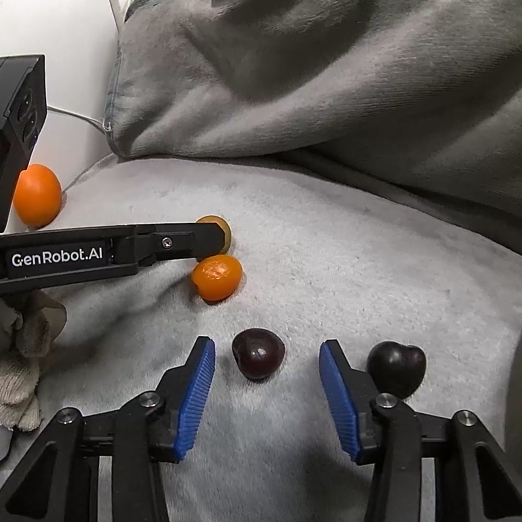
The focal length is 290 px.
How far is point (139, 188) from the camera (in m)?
0.25
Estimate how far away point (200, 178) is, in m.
0.24
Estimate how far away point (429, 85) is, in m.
0.11
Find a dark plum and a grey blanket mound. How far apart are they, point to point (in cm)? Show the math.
Dark plum: at (257, 349), depth ≈ 12.2 cm
Grey blanket mound: at (478, 105), depth ≈ 10.6 cm
Gap across the image ≈ 18.0 cm
Depth gap = 12.2 - 10.6 = 1.6 cm
Distance = √(gap across the image² + depth gap²) = √(18.0² + 1.6²) = 18.1 cm
